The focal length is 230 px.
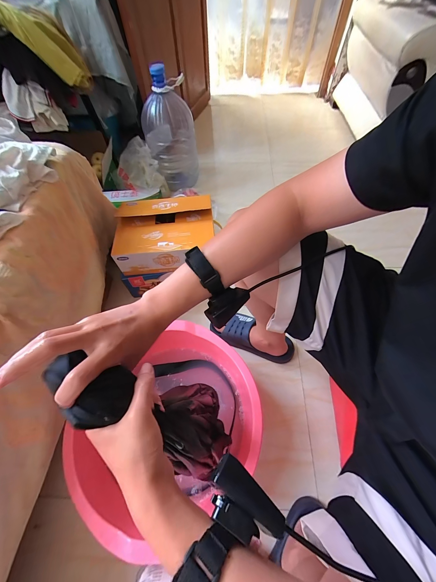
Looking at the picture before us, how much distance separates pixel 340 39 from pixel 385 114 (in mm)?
938

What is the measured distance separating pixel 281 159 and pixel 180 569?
1.82 metres

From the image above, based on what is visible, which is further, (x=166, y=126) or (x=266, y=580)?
(x=166, y=126)

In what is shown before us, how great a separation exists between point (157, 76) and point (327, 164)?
1.10m

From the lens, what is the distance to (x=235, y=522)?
175mm

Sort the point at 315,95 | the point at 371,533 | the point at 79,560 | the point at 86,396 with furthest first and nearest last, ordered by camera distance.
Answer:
the point at 315,95
the point at 79,560
the point at 371,533
the point at 86,396

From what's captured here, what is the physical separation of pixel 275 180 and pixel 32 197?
136.7 cm

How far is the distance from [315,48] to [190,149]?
157.3 cm

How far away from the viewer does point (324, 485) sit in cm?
59.5

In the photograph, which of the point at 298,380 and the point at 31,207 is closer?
the point at 31,207

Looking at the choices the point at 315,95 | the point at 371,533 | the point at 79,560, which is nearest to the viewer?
the point at 371,533

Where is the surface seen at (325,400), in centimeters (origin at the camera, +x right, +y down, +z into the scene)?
(35.4, 35.9, 72.1)

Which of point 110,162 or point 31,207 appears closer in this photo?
point 31,207

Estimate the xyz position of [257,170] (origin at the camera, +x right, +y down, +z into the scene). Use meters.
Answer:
(0.263, -0.780, 1.529)

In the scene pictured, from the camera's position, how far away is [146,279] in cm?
87.7

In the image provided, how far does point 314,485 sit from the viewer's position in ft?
1.97

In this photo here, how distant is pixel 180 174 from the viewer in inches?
51.39

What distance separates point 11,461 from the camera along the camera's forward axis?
0.45 m

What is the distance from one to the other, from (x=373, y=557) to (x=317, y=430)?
0.48 m

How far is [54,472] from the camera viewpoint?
24.42 inches

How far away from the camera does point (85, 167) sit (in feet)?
2.52

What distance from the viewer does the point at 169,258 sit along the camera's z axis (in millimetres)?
791

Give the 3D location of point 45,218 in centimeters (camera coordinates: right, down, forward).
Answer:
(-43.9, -18.3, 59.8)
